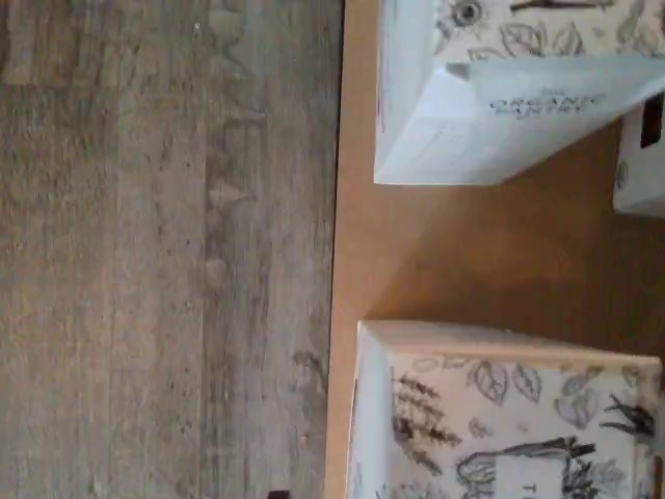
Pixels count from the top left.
Measured from the camera, the spot at pixel [175, 356] is 39.1 cm away.
The picture puts the spot at pixel [318, 463] at a depth of 39.5 cm.
Seen from the camera, the spot at pixel [31, 58] lies at a depth of 39.2 cm.
From the lens, the spot at pixel [277, 255] is about 39.7 cm away.
Between the spot at pixel [370, 268] and the spot at pixel [318, 463], the distance is 14.3 cm.
